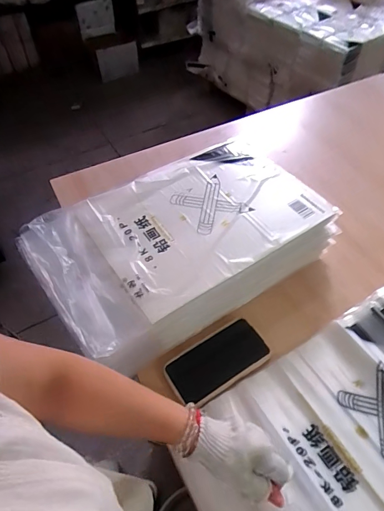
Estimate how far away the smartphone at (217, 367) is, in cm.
59.9
